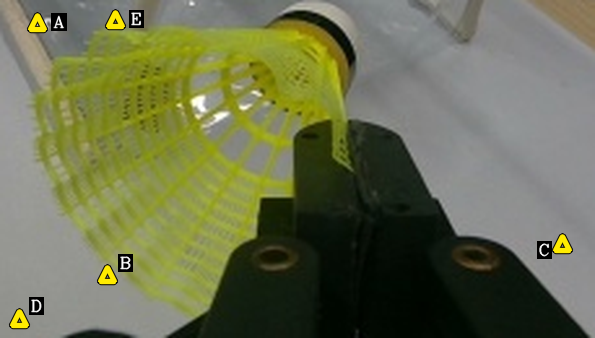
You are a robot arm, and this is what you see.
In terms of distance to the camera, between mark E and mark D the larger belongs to mark E.
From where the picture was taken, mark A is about three hundred six millimetres away.
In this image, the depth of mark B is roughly two hundred twenty-nine millimetres.
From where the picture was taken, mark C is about two hundred sixty-nine millimetres away.
